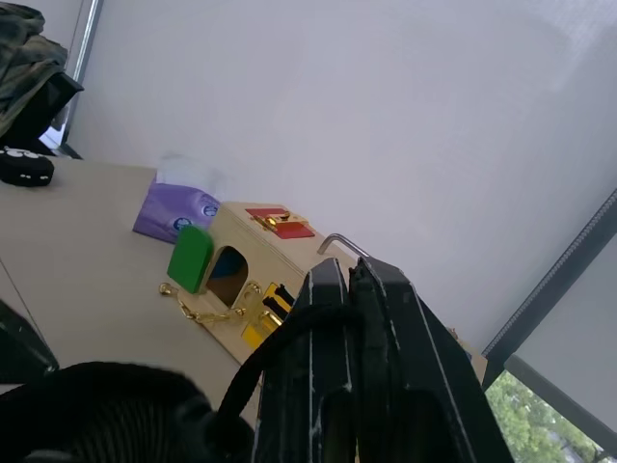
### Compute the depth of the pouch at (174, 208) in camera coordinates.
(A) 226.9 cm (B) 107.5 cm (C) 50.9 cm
C

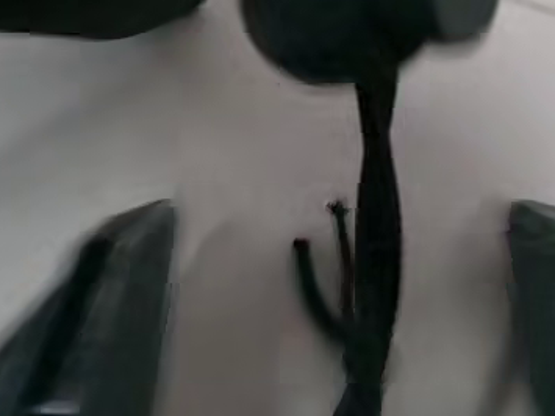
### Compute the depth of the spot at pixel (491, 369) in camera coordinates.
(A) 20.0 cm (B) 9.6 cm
B

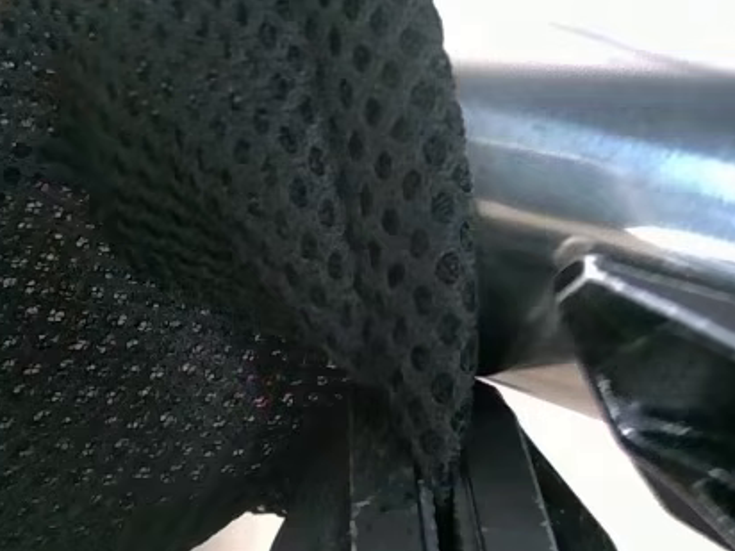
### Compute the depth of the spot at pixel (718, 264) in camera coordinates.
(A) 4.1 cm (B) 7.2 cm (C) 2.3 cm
B

